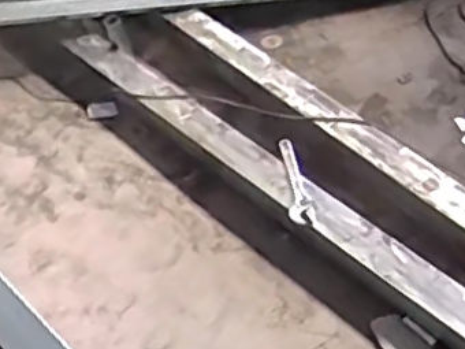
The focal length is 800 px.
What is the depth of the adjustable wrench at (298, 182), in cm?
198.0
